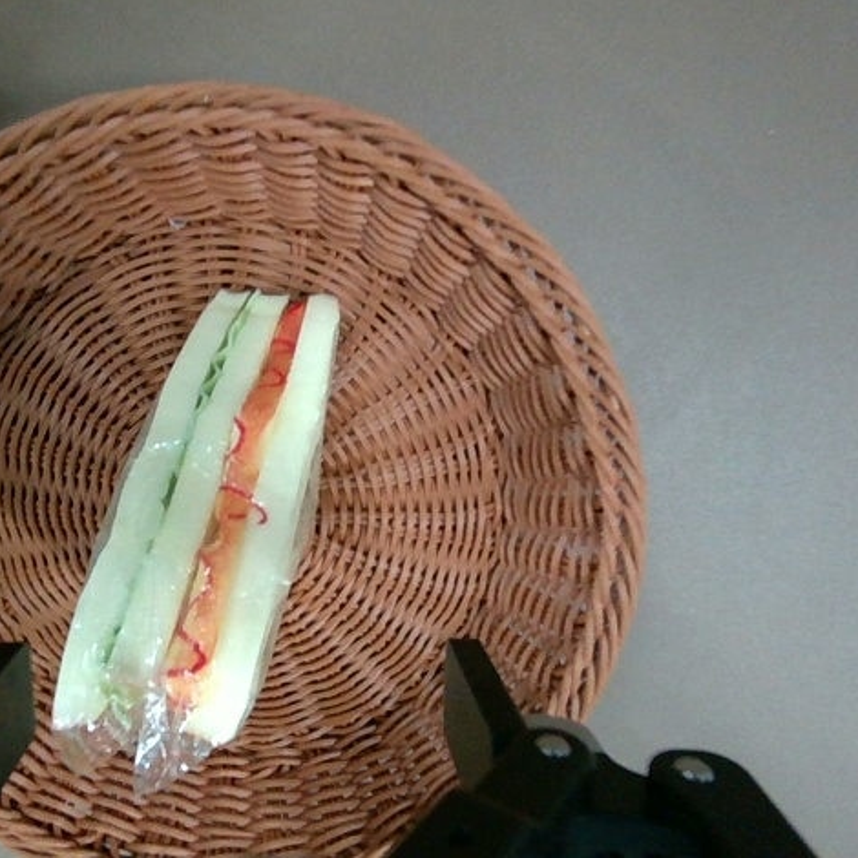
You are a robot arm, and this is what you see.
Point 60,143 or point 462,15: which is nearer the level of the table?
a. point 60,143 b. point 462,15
b
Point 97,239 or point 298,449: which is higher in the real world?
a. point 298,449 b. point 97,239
a
